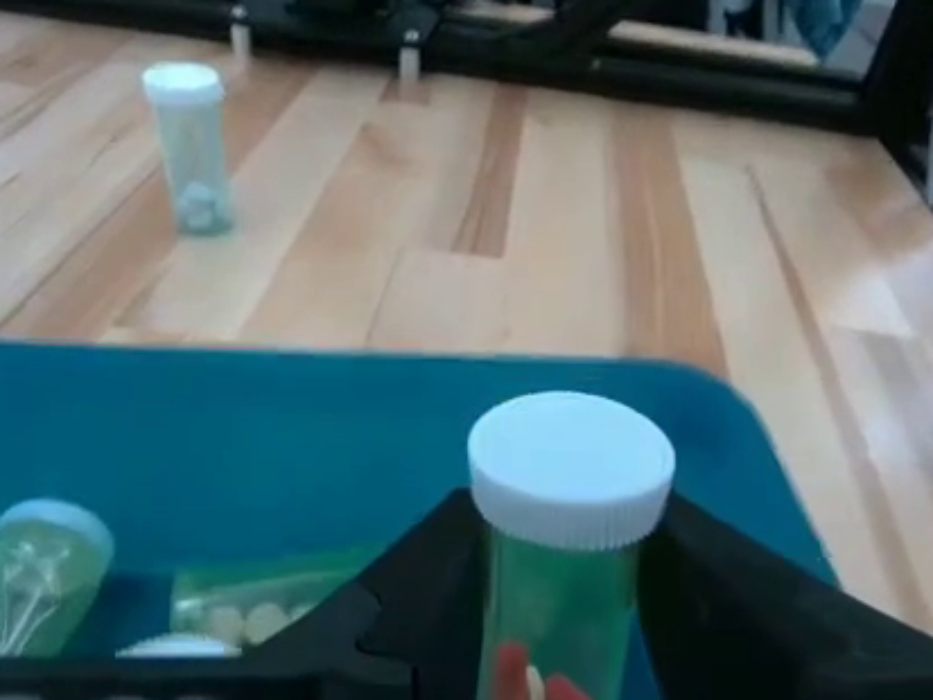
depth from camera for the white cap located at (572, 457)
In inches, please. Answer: It's about 3.6 inches away.
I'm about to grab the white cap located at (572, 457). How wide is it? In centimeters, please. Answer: About 2.4 centimeters across.
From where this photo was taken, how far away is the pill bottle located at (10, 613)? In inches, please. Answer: It's roughly 5.9 inches from the lens.
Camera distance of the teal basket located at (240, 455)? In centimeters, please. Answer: Estimated at 16.3 centimeters.
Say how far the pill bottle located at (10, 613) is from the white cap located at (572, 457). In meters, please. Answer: Just about 0.131 meters.
